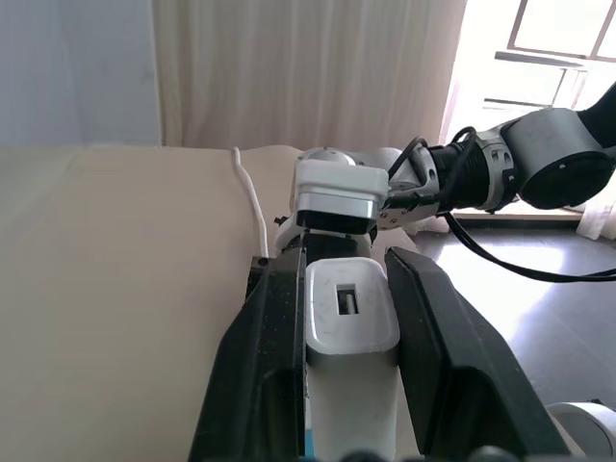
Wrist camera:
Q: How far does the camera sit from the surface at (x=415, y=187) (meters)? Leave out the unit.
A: 0.296
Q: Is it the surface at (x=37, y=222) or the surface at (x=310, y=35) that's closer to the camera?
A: surface at (x=37, y=222)
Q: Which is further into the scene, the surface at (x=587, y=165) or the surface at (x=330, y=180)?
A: surface at (x=587, y=165)
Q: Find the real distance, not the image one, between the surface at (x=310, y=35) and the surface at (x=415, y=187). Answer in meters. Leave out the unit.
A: 1.229
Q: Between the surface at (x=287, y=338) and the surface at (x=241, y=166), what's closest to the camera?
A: surface at (x=287, y=338)
